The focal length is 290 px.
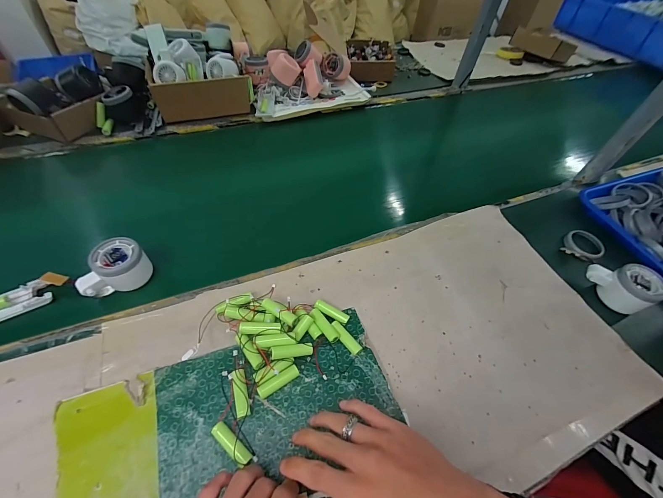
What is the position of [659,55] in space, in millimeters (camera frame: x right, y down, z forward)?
(1041, -613, 936)

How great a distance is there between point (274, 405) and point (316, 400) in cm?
4.7

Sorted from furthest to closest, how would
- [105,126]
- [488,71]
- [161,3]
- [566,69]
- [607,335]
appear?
1. [161,3]
2. [566,69]
3. [488,71]
4. [105,126]
5. [607,335]

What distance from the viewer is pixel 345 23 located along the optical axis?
87.16 inches

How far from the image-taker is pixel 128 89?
0.607m

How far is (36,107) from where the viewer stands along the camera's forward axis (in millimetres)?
535

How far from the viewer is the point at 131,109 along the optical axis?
2.113 ft

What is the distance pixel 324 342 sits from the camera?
0.372 meters

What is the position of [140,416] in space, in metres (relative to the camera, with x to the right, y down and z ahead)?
(-0.203, 0.178, 0.314)

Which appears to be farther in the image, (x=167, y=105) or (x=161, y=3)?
(x=161, y=3)

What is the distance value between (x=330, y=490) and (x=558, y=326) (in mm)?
374

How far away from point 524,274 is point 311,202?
1.625 ft

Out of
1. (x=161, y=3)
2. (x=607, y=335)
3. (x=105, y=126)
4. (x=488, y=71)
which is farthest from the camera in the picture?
(x=161, y=3)

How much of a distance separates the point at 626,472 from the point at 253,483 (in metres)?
0.597

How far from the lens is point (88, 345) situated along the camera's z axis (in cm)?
35.2

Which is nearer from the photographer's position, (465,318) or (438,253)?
(465,318)

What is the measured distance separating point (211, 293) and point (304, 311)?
0.441ft

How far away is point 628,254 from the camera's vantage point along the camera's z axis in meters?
0.492

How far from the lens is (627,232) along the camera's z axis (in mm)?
501

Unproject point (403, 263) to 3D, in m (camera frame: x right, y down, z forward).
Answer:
(0.110, 0.022, 0.454)

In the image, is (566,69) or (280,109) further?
(566,69)

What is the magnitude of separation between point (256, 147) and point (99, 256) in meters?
0.425

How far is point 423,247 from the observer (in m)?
0.474
